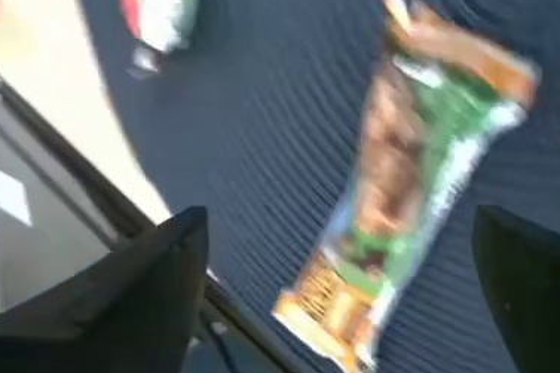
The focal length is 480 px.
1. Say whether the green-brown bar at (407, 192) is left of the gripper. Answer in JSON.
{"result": false}
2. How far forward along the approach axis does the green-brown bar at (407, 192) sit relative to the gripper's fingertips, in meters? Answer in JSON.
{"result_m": 0.032}
